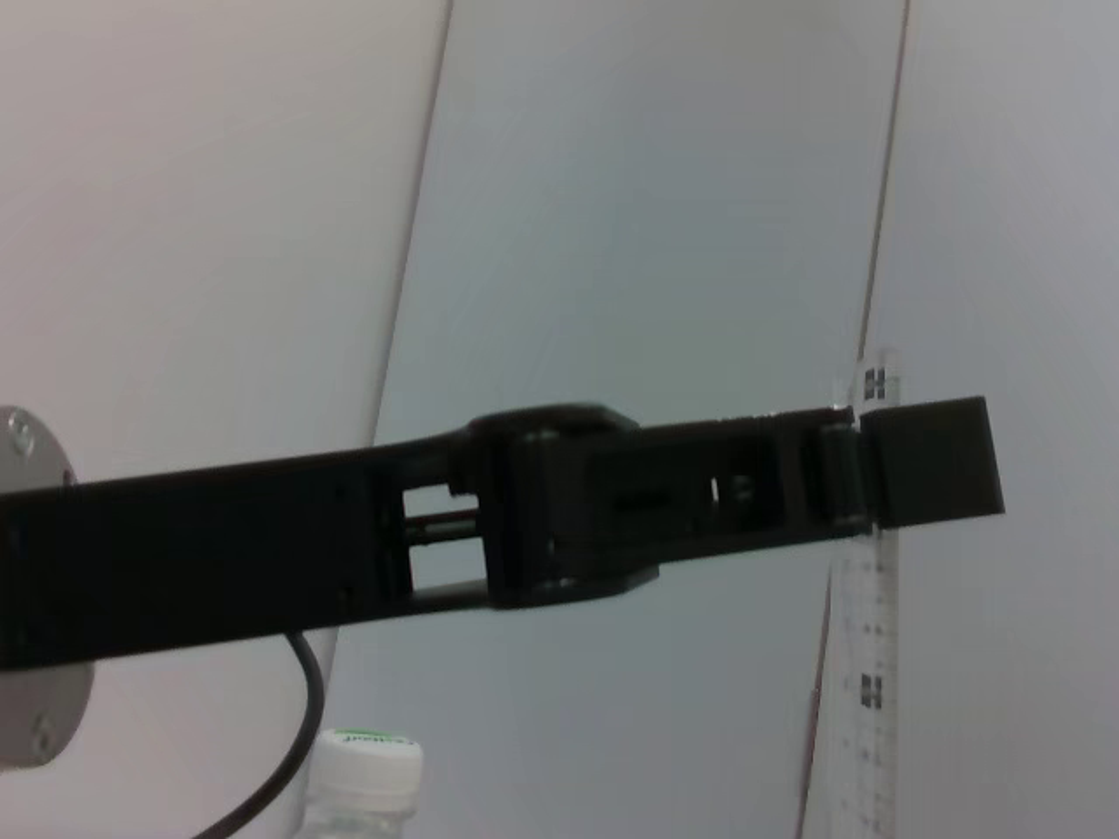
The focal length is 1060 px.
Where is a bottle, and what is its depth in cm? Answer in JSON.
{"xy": [362, 787], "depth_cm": 30.1}
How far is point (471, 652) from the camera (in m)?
0.68
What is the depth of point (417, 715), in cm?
70.3
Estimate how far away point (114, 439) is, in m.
0.69
